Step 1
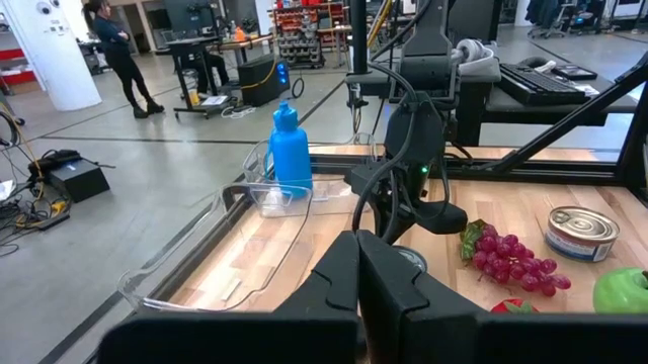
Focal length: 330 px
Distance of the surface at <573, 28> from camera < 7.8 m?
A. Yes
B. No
A
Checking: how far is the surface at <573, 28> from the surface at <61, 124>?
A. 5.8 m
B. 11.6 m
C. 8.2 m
C
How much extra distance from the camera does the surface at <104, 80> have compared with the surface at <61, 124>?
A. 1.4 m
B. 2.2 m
A
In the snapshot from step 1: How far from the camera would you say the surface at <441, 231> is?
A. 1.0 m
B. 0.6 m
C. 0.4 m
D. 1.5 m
C
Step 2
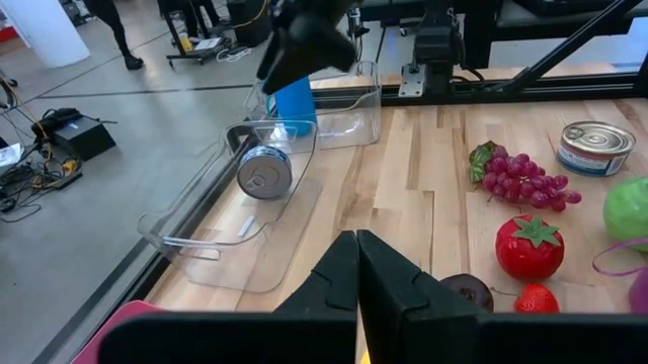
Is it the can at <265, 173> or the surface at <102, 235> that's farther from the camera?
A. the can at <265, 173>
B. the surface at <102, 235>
B
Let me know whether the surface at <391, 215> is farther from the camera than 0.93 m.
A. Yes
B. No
B
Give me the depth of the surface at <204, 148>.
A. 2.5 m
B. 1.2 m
A
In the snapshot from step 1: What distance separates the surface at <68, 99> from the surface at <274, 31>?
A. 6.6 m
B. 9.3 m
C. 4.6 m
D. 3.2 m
D
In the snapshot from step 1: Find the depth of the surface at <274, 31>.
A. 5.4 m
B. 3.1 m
A
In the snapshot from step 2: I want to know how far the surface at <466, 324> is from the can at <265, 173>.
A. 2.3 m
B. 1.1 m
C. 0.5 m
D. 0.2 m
C
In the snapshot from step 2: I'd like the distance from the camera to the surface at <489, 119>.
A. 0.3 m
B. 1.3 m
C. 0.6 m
C
